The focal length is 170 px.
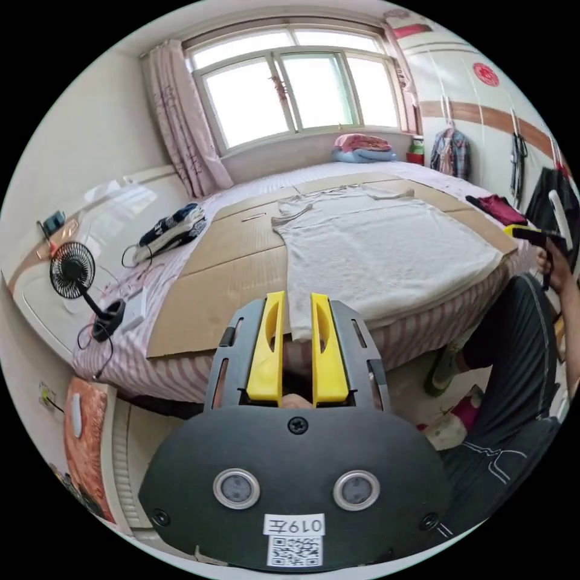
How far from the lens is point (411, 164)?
6.160ft

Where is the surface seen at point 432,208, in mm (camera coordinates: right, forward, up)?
(748, 651, 456)

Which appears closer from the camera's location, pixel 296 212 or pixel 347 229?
pixel 347 229

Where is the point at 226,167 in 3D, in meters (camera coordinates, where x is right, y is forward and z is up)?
(-1.245, 2.545, 2.398)

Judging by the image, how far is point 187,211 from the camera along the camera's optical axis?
1.053m

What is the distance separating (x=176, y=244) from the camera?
3.489 feet

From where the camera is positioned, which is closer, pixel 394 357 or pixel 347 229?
pixel 394 357

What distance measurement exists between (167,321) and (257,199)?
1.296 metres

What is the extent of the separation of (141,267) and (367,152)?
11.051 feet

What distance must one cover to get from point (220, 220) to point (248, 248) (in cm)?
71.3

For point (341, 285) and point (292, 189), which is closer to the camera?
point (341, 285)

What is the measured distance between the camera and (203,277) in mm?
652

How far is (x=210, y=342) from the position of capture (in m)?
0.430

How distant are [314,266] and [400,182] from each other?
137.2cm

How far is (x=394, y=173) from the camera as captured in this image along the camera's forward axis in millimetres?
1450

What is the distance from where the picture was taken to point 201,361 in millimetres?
424

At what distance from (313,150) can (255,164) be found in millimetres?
1154

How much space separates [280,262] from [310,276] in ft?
0.502

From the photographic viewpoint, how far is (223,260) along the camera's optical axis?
0.708 meters

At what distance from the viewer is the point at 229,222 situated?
1.088m

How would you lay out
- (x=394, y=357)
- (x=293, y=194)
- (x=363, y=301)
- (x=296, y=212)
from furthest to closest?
(x=293, y=194)
(x=296, y=212)
(x=394, y=357)
(x=363, y=301)

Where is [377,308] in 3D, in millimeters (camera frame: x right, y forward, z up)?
(214, 392, -37)

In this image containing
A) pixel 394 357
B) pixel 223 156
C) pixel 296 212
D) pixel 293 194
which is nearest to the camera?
pixel 394 357
